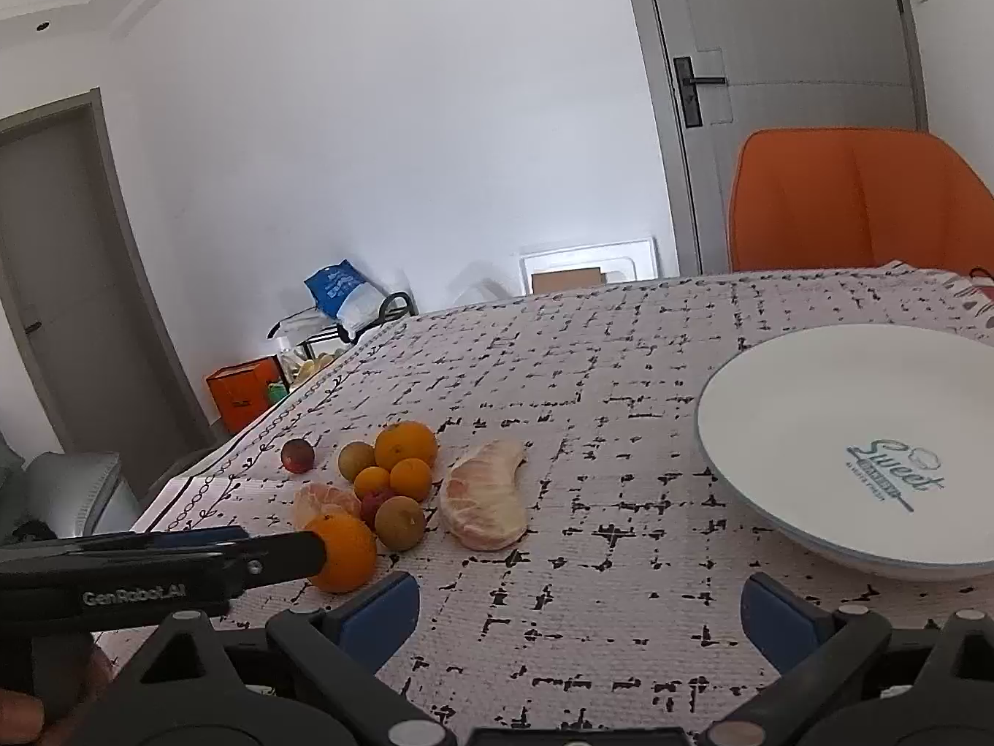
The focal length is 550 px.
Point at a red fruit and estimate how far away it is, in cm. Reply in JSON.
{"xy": [297, 455], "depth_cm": 34.9}
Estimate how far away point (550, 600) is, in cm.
22.0
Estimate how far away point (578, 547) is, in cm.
24.5
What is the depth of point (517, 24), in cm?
134.7
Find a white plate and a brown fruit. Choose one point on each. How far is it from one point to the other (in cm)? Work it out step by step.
White plate: pixel (901, 451), depth ≈ 24.4 cm
Brown fruit: pixel (399, 518), depth ≈ 25.9 cm
Offset in the image plane ≈ 25.6 cm
Depth offset = 25.9 - 24.4 = 1.5 cm
Distance = sqrt(offset in the image plane^2 + depth offset^2) = sqrt(25.6^2 + 1.5^2) = 25.6 cm
